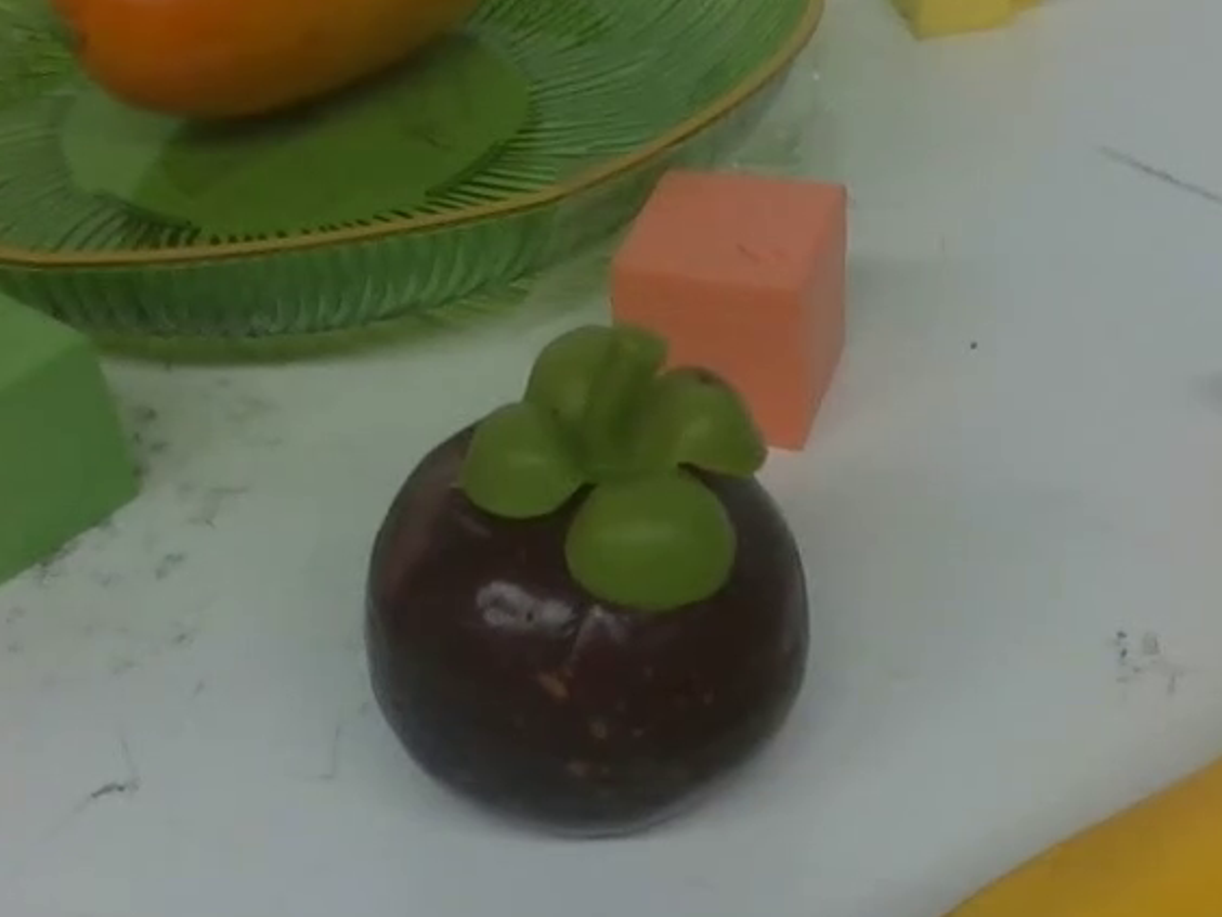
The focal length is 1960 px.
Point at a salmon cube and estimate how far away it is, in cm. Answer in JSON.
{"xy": [735, 300], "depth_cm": 34.0}
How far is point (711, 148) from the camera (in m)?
0.392
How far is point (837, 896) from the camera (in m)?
0.282
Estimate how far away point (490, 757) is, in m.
0.269
